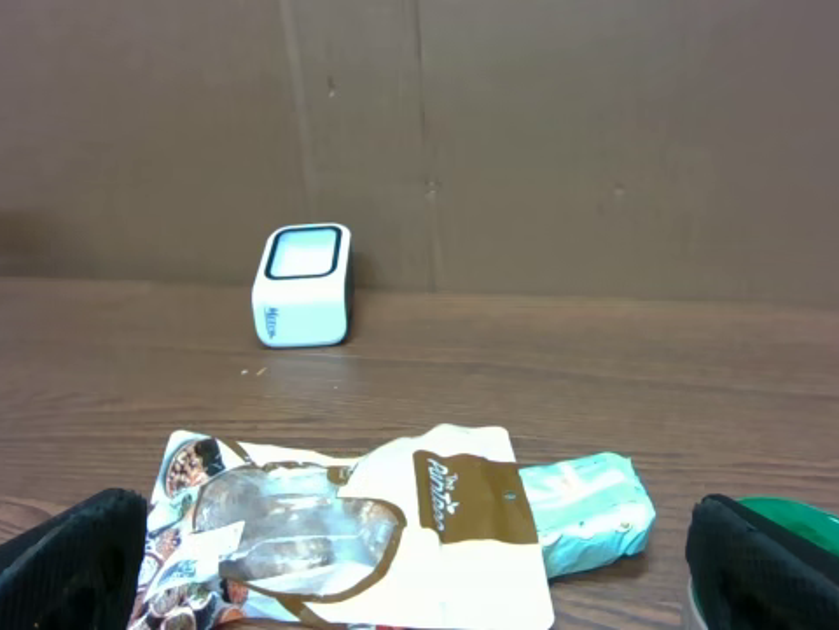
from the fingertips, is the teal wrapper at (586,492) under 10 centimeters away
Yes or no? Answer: no
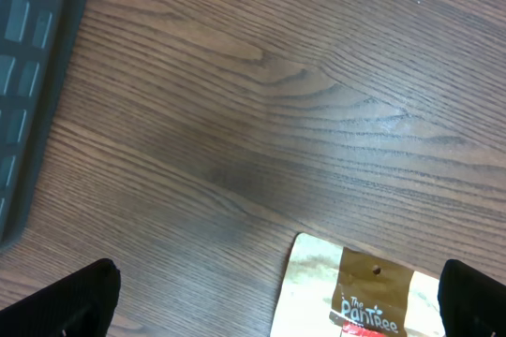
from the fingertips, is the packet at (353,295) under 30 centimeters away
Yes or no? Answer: yes
